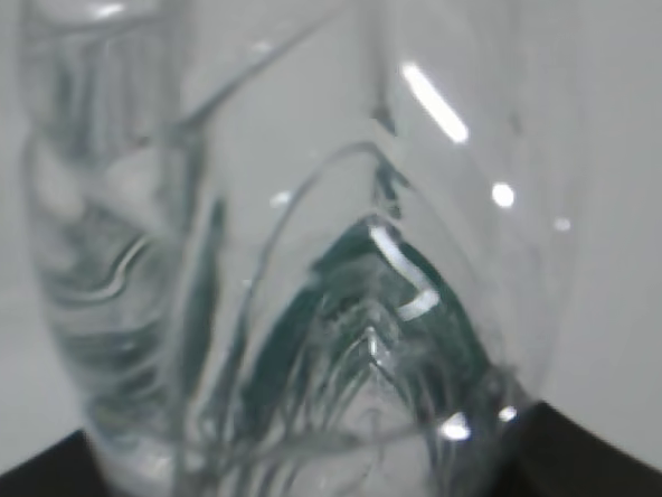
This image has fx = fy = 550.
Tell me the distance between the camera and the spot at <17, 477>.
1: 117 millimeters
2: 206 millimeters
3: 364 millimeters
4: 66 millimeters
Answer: 4
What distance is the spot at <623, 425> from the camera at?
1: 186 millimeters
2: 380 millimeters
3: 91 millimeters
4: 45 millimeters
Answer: 2
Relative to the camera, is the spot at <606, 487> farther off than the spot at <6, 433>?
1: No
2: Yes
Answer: 1
